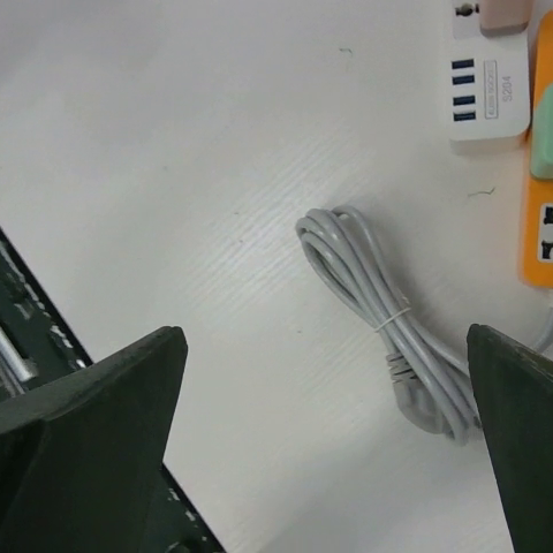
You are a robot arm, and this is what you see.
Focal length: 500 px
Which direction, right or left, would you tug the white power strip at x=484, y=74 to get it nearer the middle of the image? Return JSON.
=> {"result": "left"}
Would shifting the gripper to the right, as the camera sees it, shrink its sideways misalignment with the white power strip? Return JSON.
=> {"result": "yes"}
